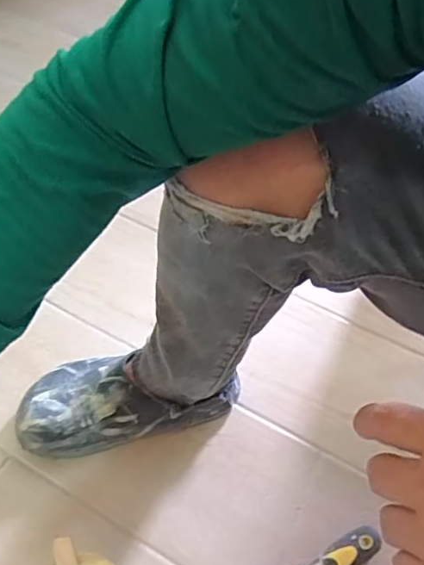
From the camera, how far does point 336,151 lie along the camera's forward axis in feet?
0.997

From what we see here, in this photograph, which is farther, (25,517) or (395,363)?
(395,363)

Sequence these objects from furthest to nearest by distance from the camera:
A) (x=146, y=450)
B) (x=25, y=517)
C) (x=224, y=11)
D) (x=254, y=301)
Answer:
(x=146, y=450) > (x=25, y=517) > (x=254, y=301) > (x=224, y=11)

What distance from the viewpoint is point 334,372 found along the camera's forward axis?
0.777 metres

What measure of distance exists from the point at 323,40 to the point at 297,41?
1.0 cm

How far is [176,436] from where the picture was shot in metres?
0.697

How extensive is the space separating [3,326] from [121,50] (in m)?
0.176

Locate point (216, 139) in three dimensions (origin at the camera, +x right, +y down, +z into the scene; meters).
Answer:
(0.002, -0.076, 0.285)

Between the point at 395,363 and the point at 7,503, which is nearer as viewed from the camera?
the point at 7,503

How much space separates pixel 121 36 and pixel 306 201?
0.140 metres

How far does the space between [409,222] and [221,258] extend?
0.428ft

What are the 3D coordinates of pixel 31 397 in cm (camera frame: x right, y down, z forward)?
(-21.9, 13.9, 65.3)

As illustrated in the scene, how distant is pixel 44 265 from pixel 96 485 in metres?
0.409

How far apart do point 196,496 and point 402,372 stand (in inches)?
12.66

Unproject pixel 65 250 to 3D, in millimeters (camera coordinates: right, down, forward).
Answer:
(-93, -21, 338)

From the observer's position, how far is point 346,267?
1.195 ft

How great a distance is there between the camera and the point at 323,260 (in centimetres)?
36.1

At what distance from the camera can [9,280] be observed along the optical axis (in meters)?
0.311

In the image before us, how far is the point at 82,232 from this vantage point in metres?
0.341

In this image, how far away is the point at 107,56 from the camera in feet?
0.937

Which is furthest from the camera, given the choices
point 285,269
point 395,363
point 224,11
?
point 395,363

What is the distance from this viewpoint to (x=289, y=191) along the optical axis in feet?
1.061
